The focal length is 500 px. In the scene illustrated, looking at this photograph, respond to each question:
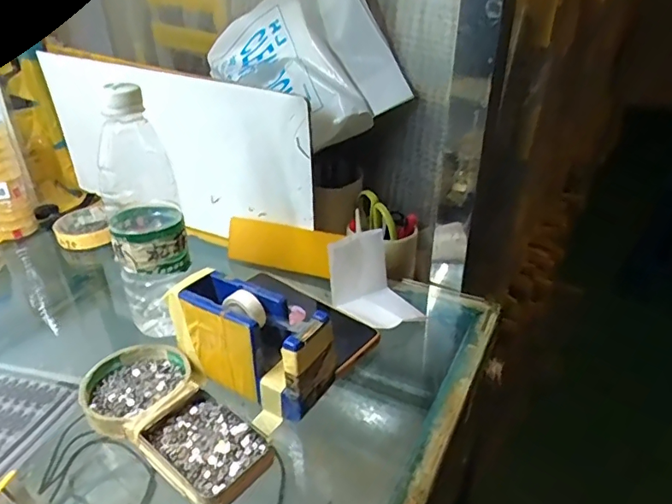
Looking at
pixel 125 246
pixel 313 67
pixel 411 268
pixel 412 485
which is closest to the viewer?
pixel 412 485

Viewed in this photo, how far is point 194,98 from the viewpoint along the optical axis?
1.861 ft

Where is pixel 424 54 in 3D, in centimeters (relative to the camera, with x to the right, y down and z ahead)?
(9.4, -21.0, 53.5)

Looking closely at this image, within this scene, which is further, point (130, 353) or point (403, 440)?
point (403, 440)

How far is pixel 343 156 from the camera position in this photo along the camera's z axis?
688 millimetres

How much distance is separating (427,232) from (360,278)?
141 mm

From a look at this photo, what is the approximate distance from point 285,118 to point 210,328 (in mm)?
234

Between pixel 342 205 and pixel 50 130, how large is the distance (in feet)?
1.469

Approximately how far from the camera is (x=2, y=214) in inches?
25.60

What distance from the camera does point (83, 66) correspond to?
2.118ft

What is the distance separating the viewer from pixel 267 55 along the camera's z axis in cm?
59.0

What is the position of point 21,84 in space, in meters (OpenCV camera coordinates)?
(-0.439, -0.233, 0.704)

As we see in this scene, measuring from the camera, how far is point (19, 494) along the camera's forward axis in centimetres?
47.5

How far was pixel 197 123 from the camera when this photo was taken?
58.5cm

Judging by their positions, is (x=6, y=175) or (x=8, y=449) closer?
(x=8, y=449)

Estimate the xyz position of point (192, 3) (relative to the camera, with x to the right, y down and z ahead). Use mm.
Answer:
(-205, -356, 722)

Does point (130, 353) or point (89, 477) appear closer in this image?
point (130, 353)

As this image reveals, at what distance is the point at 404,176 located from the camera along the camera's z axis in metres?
0.629

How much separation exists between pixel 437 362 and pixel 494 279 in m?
0.194

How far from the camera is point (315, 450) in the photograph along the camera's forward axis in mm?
575

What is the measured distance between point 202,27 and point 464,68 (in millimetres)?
459

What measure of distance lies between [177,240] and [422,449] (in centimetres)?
26.8

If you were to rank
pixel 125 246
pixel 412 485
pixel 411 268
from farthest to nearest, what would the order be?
pixel 411 268
pixel 125 246
pixel 412 485
